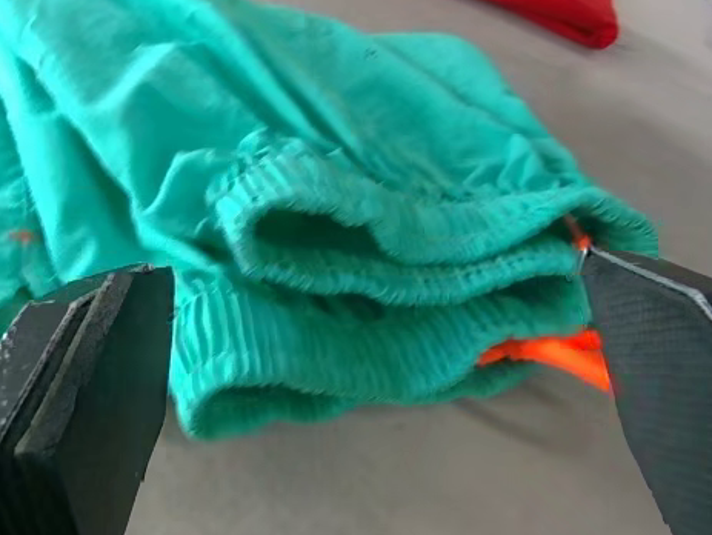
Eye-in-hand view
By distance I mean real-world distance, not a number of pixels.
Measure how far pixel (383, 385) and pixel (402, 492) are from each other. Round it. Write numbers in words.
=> Three centimetres
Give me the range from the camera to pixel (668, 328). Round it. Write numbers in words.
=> Eight centimetres
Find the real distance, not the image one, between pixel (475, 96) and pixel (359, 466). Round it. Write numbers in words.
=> Sixteen centimetres
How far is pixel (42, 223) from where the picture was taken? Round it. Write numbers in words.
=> Fourteen centimetres
